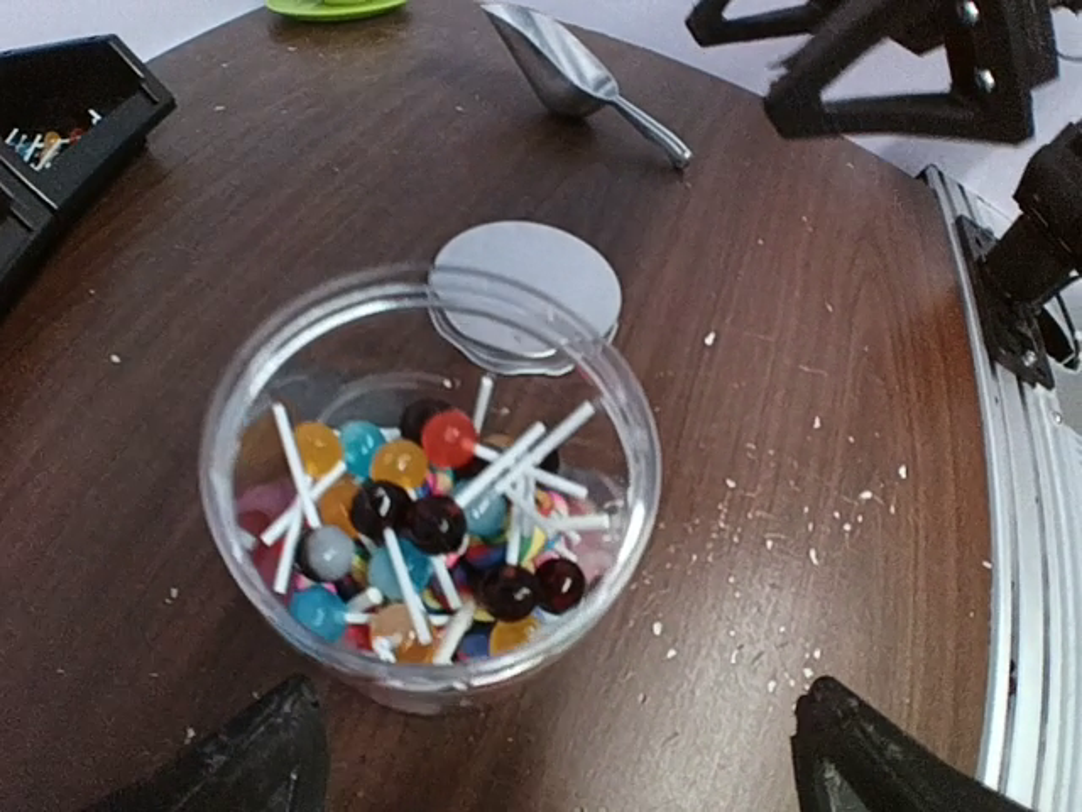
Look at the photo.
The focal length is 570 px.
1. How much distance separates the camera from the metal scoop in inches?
12.4 inches
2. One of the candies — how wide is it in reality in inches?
0.6 inches
